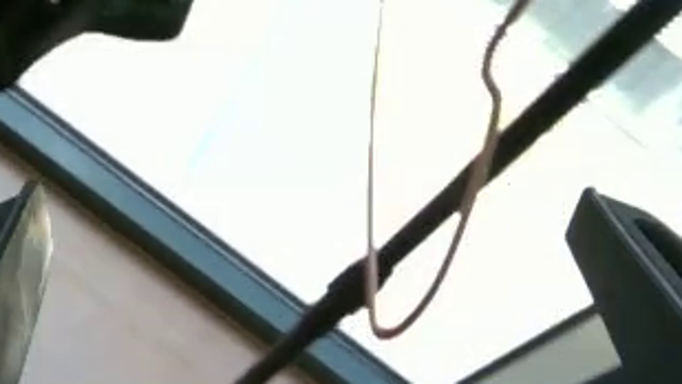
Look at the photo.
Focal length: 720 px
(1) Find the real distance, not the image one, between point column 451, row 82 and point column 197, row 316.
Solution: 65 cm.
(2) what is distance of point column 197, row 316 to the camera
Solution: 139 cm.
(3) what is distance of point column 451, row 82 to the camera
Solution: 131 cm.
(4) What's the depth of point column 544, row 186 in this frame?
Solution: 137 cm.
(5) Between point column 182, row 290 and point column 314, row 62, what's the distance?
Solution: 51 cm.
